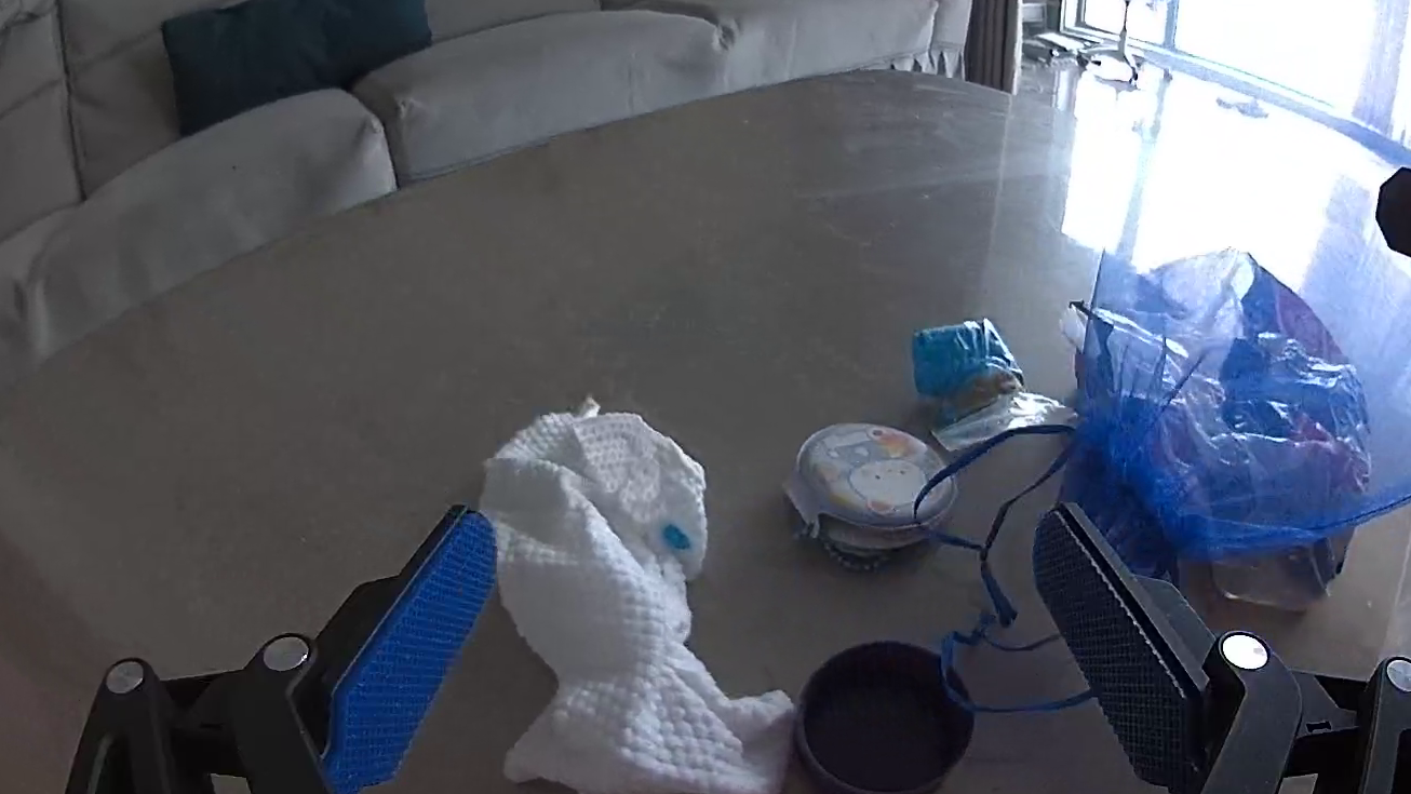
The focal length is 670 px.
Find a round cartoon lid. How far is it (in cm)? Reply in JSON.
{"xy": [867, 476], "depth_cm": 21.9}
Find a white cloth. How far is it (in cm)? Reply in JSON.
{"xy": [591, 500], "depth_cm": 19.7}
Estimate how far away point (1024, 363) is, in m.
0.293
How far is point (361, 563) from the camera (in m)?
0.204
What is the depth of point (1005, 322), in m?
0.322
